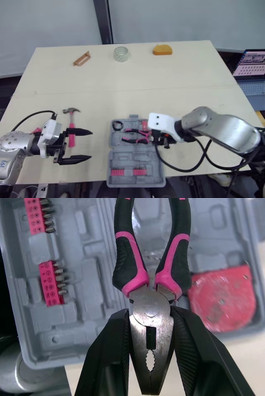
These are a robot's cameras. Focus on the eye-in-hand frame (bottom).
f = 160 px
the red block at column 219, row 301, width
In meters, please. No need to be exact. 0.06m
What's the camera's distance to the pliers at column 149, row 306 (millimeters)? 86mm
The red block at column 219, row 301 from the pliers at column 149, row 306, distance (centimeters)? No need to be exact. 9cm
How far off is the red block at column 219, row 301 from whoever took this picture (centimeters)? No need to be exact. 15cm
